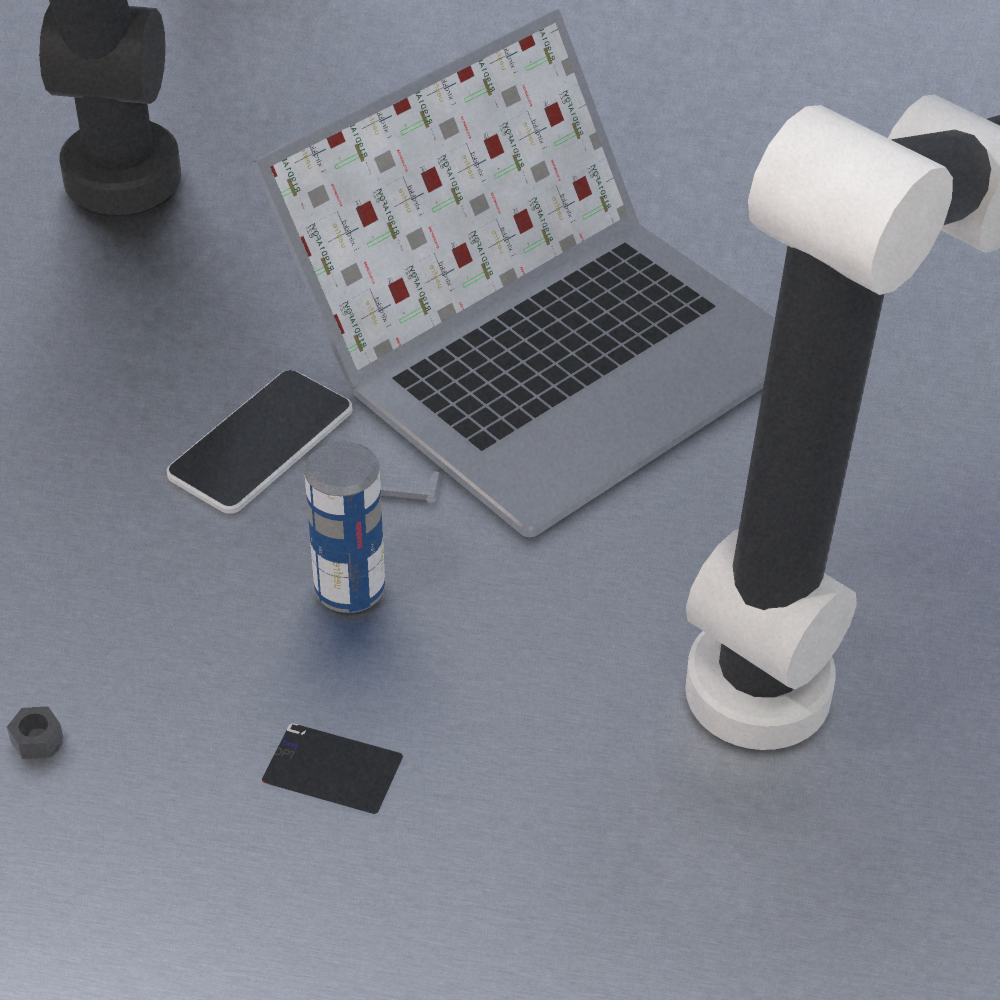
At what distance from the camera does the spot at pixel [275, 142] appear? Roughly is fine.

2.0m.

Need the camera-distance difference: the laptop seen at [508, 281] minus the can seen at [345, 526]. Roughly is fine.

0.3m.

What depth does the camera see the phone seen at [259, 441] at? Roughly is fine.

1.7m.

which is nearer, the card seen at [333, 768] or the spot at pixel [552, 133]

The card seen at [333, 768].

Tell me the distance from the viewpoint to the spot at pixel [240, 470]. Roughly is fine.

1.7m.

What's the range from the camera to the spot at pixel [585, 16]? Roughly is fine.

2.1m.

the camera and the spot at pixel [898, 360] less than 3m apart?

Yep.

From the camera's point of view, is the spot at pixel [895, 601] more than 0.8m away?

Yep.

